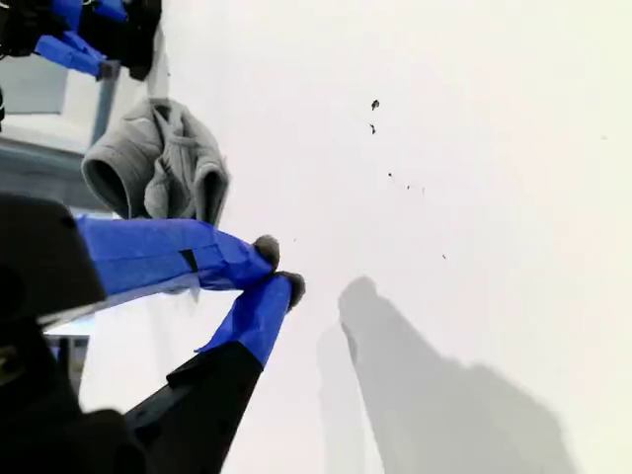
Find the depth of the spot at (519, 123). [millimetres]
104 mm
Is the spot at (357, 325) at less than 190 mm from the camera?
Yes
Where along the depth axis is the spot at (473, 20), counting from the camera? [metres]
0.120 m
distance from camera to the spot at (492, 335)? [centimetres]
10.5 cm
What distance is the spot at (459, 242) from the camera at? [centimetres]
11.6 cm
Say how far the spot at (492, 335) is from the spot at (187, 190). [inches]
8.8 in
